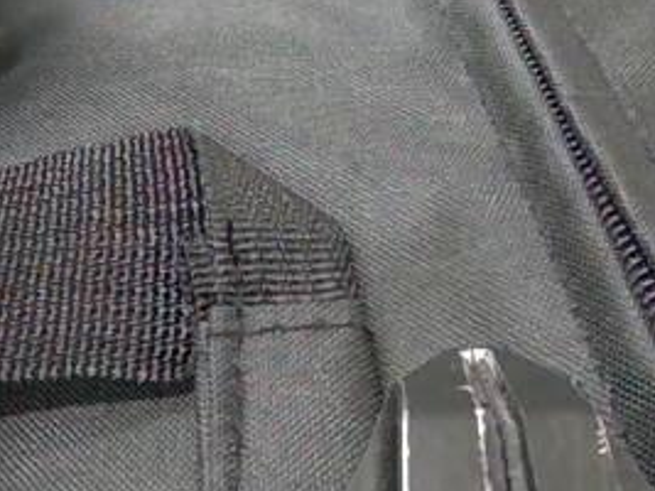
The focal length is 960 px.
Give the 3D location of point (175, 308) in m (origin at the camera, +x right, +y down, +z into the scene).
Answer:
(-0.019, 0.008, 0.121)

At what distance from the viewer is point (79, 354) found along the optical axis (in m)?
0.120

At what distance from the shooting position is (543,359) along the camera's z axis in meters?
0.108

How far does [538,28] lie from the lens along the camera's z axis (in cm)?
15.7

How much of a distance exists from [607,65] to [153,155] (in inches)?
2.78

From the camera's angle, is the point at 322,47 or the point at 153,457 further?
the point at 322,47

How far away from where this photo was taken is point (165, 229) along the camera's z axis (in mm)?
131

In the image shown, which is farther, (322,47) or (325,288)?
(322,47)

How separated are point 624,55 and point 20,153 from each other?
9.6cm

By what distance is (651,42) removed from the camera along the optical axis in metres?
0.152

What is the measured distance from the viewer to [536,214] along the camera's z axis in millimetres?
127

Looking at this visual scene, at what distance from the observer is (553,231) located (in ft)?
0.402

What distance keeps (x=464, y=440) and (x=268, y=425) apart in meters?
0.041

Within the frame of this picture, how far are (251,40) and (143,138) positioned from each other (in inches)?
1.33

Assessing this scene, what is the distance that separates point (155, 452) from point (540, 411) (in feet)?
0.169

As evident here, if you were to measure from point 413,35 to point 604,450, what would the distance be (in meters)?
0.110

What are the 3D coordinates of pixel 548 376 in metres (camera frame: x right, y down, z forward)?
(0.019, 0.011, 0.080)

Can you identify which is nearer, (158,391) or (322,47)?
(158,391)

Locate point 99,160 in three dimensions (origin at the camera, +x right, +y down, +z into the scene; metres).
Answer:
(-0.033, -0.012, 0.145)

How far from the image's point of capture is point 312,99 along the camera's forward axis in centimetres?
15.5

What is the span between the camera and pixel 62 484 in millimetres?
110
